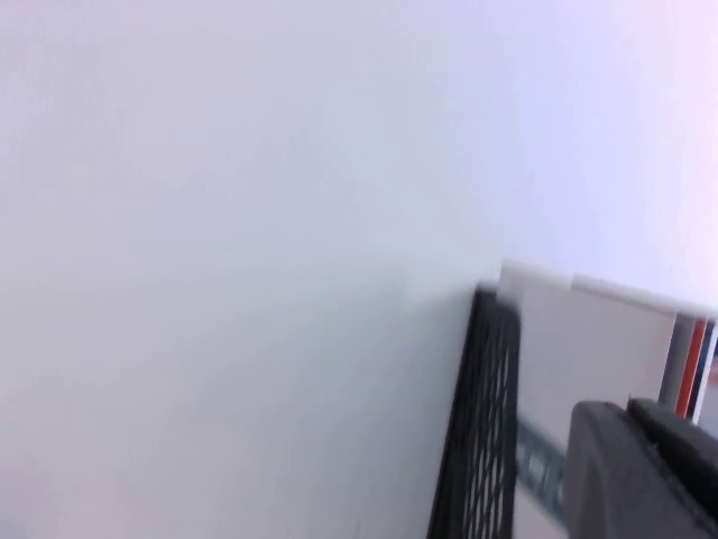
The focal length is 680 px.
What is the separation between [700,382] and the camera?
350mm

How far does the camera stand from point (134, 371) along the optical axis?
57.9cm

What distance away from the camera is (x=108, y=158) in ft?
1.78

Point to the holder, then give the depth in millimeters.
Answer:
(482, 427), 565 millimeters

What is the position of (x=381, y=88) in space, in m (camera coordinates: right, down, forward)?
(0.018, -0.161, 0.580)

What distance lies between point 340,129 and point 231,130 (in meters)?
0.09

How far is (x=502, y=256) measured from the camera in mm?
632

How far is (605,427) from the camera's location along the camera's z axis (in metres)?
0.10

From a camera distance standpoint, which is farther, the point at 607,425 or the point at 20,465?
the point at 20,465

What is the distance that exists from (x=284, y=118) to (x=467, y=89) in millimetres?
162

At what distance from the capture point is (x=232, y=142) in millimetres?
562

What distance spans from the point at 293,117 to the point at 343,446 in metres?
0.30

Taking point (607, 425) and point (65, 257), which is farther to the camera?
point (65, 257)

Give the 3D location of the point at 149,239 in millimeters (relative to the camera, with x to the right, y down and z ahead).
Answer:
(-173, -31, 562)

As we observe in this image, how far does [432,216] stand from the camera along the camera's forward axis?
2.003 ft

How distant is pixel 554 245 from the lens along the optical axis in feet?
2.10

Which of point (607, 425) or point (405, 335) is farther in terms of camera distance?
point (405, 335)

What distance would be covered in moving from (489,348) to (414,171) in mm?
167
